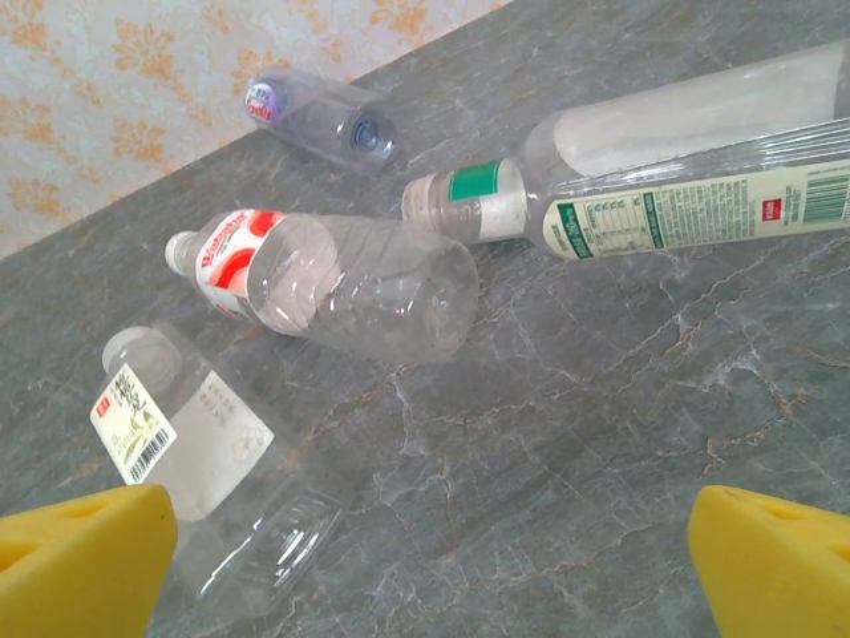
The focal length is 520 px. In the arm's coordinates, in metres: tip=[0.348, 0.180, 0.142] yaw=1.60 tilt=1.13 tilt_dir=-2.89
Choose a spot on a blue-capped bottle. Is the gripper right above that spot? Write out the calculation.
Blue-capped bottle: at (338, 120)
Where the gripper would land: (579, 597)
Error right in the picture: about -0.100 m
Error up in the picture: about 0.281 m
Picture right, in the arm's axes = (cos(yaw), sin(yaw)) = (cos(1.60), sin(1.60)) = (-0.029, 1.000)
Picture up, in the arm's axes = (-sin(yaw), cos(yaw)) = (-1.000, -0.029)
Move = error right * picture right + error up * picture up = -0.100 * (-0.029, 1.000) + 0.281 * (-1.000, -0.029) = (-0.278, -0.108) m
Target = tip + move = (0.348, 0.180) + (-0.278, -0.108) = (0.070, 0.072) m
Distance to move = sqrt((-0.278)^2 + (-0.108)^2) = 0.298 m
Lined up (within 0.02 m)? 0.298 >= 0.02, so no
